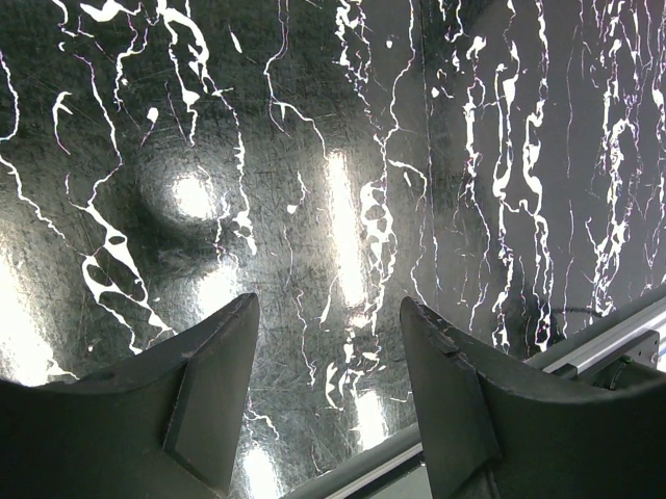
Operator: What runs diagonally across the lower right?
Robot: A silver metal rail or edge runs diagonally there.
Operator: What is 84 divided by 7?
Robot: 12
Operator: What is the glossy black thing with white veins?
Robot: A marble-look surface
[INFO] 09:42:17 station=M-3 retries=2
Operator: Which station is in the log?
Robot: M-3
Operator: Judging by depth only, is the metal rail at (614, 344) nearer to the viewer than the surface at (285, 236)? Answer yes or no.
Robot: No
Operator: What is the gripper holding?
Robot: Nothing
